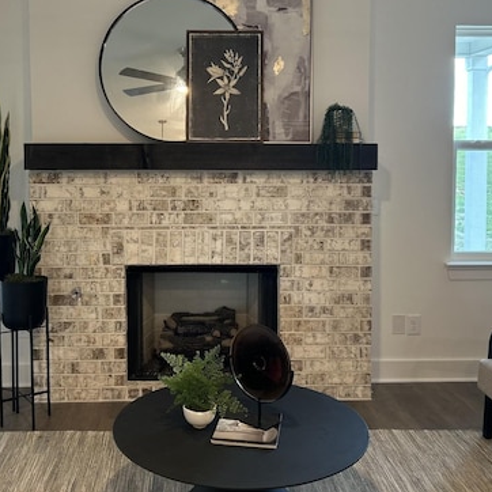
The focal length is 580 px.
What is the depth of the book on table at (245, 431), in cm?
200.2
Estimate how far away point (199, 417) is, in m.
2.057
